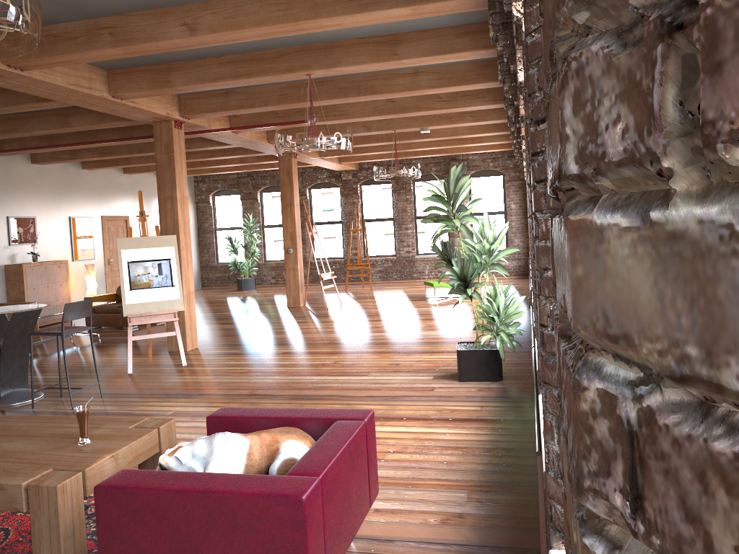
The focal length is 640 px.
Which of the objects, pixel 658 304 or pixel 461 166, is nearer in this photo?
pixel 658 304

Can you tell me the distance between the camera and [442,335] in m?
8.73

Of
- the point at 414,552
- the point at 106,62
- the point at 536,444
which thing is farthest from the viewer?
the point at 106,62

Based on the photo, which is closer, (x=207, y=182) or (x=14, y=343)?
(x=14, y=343)

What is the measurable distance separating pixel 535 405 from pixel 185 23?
3.92 meters

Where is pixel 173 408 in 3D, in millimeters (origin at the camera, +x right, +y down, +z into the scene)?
(-1758, 1447, 5737)

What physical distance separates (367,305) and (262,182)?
22.8 ft

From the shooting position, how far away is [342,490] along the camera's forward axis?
2684mm

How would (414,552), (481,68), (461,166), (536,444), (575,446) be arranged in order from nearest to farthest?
(575,446)
(414,552)
(536,444)
(461,166)
(481,68)

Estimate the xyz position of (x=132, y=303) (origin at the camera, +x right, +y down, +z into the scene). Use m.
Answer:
(-2.79, 0.66, 7.52)

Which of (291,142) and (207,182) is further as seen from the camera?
(207,182)

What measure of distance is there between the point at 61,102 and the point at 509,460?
242 inches

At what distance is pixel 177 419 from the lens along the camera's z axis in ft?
17.7

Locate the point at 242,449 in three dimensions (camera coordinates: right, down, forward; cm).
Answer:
(-57, 90, 287)

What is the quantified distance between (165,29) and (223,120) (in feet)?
14.7

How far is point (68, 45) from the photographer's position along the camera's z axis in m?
5.38

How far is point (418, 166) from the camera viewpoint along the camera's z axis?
1060cm

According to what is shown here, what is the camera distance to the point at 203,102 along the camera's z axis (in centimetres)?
831

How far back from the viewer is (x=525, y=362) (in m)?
6.78

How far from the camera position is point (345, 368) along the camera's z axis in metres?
7.00

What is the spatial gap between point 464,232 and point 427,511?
9.89ft

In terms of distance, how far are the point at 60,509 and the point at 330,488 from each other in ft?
3.66

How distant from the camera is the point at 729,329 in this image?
0.70 ft
